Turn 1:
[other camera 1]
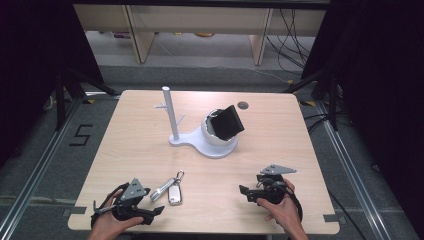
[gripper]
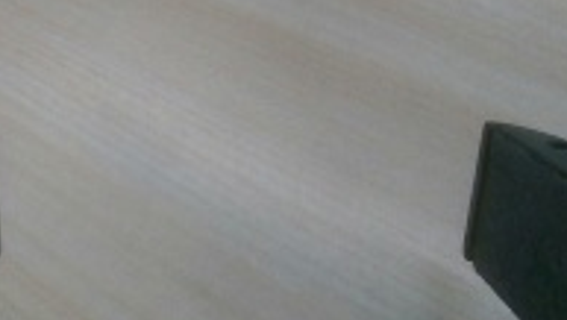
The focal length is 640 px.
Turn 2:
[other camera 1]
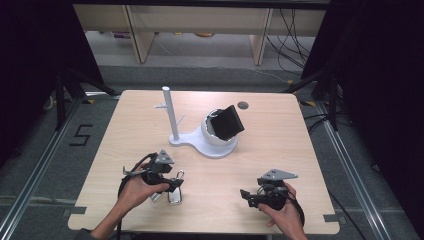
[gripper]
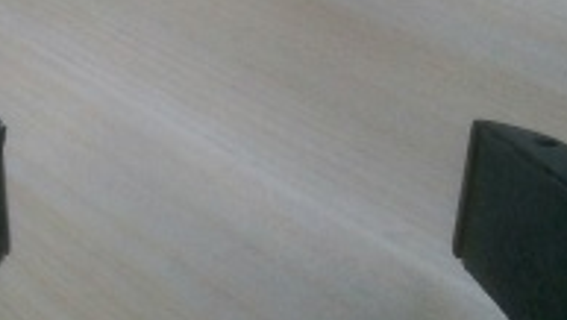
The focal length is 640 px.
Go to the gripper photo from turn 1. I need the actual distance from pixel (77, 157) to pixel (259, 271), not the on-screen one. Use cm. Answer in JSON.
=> {"value_cm": 5.1}
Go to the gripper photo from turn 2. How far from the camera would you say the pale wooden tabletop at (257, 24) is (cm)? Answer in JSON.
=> {"value_cm": 16.4}
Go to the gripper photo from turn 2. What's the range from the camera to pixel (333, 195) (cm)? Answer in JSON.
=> {"value_cm": 14.4}
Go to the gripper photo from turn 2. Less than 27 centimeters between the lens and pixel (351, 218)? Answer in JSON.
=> {"value": true}
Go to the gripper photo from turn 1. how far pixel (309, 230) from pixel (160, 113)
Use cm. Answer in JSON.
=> {"value_cm": 4.5}
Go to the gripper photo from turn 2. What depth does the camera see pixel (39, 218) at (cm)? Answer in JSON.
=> {"value_cm": 14.2}
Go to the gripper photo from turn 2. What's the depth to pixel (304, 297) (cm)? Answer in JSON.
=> {"value_cm": 13.4}
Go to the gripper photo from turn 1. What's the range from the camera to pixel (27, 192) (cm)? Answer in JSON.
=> {"value_cm": 14.4}
